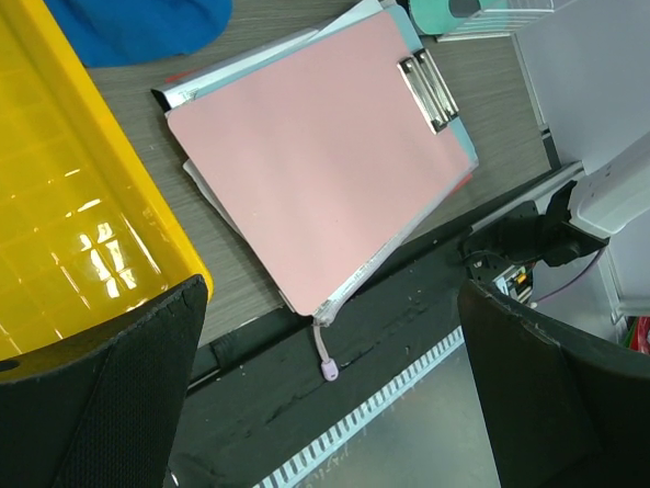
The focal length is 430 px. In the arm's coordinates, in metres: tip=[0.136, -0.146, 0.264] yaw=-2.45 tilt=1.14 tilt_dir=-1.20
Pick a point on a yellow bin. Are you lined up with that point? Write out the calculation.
Yellow bin: pixel (90, 241)
Where the gripper would land if lowered vertically: (164, 290)
Gap right in the picture ≈ -0.057 m
Gap up in the picture ≈ 0.037 m
Picture right, in the arm's axes = (cos(yaw), sin(yaw)) = (cos(-2.45), sin(-2.45)) = (-0.770, -0.638)
Picture up, in the arm's axes = (-sin(yaw), cos(yaw)) = (0.638, -0.770)
Move = gap right × picture right + gap up × picture up = -0.057 × (-0.770, -0.638) + 0.037 × (0.638, -0.770) = (0.067, 0.008) m
Goal = tip + move = (0.136, -0.146) + (0.067, 0.008) = (0.203, -0.138) m
Length of the move = √(0.067² + 0.008²) = 0.067 m
Lined up (within 0.02 m)? 0.067 ≥ 0.02, so no
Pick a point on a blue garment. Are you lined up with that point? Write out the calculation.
Blue garment: pixel (122, 13)
Where the gripper would land if lowered vertically: (164, 290)
Gap right in the picture ≈ -0.053 m
Gap up in the picture ≈ 0.212 m
Picture right, in the arm's axes = (cos(yaw), sin(yaw)) = (cos(-2.45), sin(-2.45)) = (-0.770, -0.638)
Picture up, in the arm's axes = (-sin(yaw), cos(yaw)) = (0.638, -0.770)
Move = gap right × picture right + gap up × picture up = -0.053 × (-0.770, -0.638) + 0.212 × (0.638, -0.770) = (0.176, -0.129) m
Goal = tip + move = (0.136, -0.146) + (0.176, -0.129) = (0.312, -0.275) m
Length of the move = √(0.176² + (-0.129)²) = 0.218 m
Lined up (within 0.02 m)? 0.218 ≥ 0.02, so no
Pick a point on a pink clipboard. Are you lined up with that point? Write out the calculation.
Pink clipboard: pixel (321, 158)
Where the gripper would land if lowered vertically: (164, 290)
Gap right in the picture ≈ 0.140 m
Gap up in the picture ≈ 0.135 m
Picture right, in the arm's axes = (cos(yaw), sin(yaw)) = (cos(-2.45), sin(-2.45)) = (-0.770, -0.638)
Picture up, in the arm's axes = (-sin(yaw), cos(yaw)) = (0.638, -0.770)
Move = gap right × picture right + gap up × picture up = 0.140 × (-0.770, -0.638) + 0.135 × (0.638, -0.770) = (-0.022, -0.193) m
Goal = tip + move = (0.136, -0.146) + (-0.022, -0.193) = (0.114, -0.339) m
Length of the move = √((-0.022)² + (-0.193)²) = 0.194 m
Lined up (within 0.02 m)? 0.194 ≥ 0.02, so no
